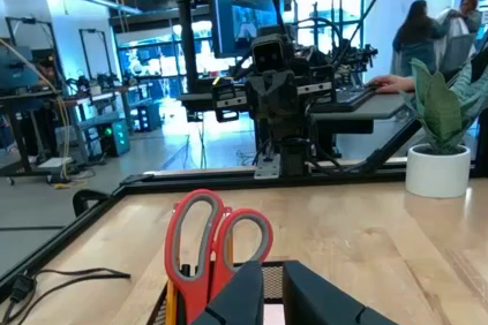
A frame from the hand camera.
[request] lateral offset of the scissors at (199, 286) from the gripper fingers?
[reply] left 3.3 cm
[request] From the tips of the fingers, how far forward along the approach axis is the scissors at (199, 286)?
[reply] 11.4 cm
